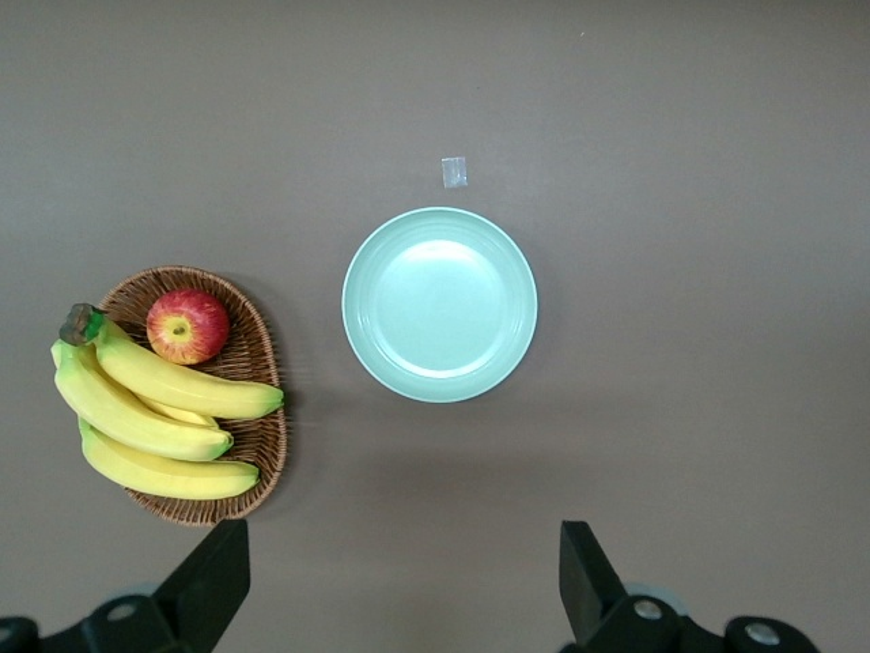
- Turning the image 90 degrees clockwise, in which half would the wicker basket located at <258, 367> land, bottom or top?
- top
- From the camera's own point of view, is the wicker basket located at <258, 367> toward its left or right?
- left
